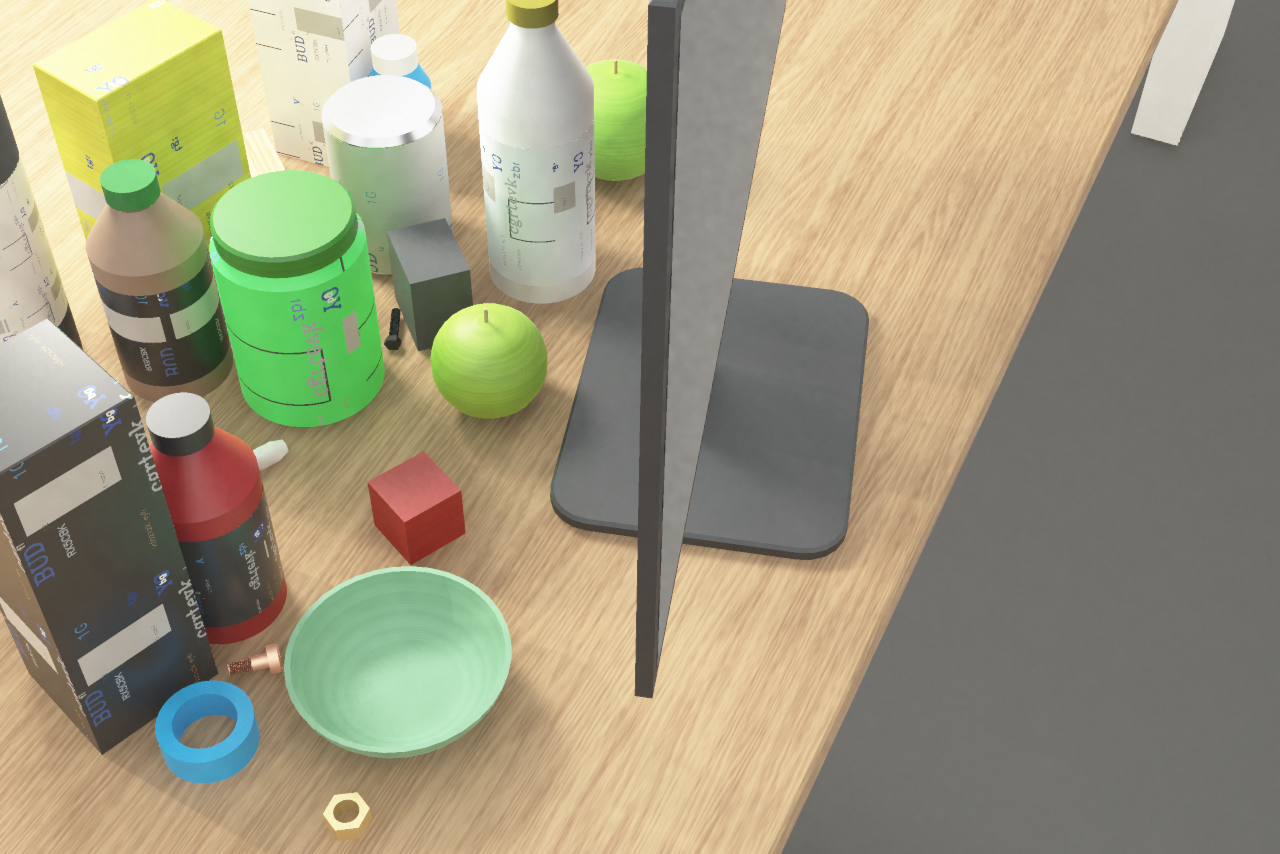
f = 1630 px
The actual length of the jar is close to 149mm.
The real-world distance between the can seen at (388,156) and the monitor seen at (767,352) is approximately 260mm.
The real width of the jar is roughly 83mm.
The distance from the camera to the can is 988mm.
Looking through the camera, the monitor is about 1003mm away.
